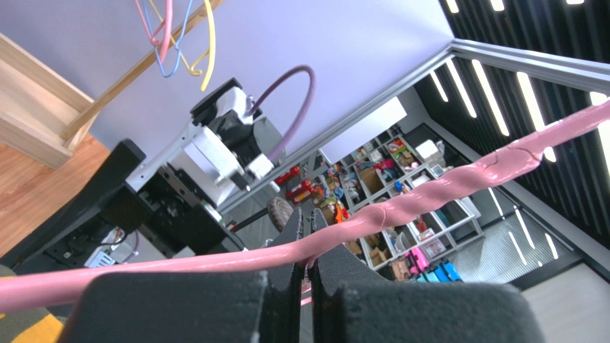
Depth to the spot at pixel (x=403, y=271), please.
406.7 centimeters
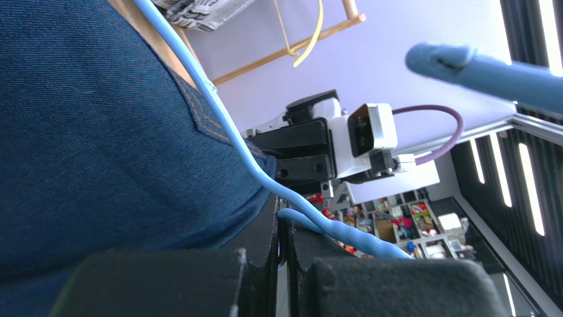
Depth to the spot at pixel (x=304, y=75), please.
93.6 centimeters
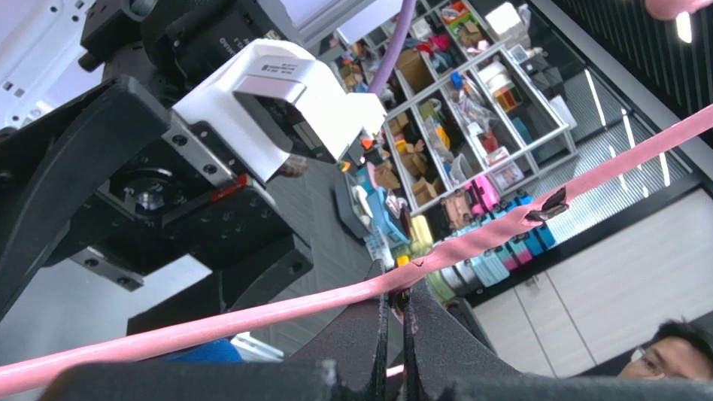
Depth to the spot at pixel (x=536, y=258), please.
399.6 centimeters
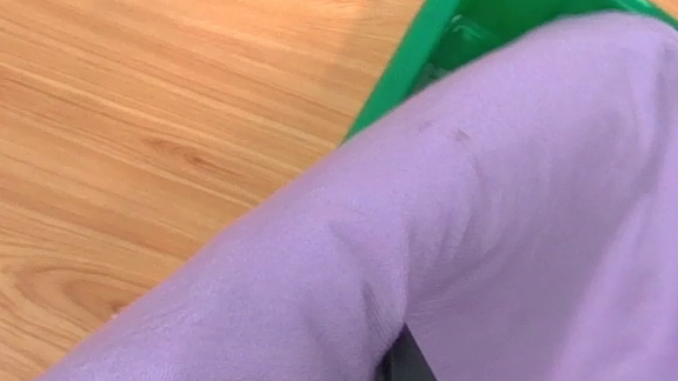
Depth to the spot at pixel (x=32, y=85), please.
30.8 centimeters
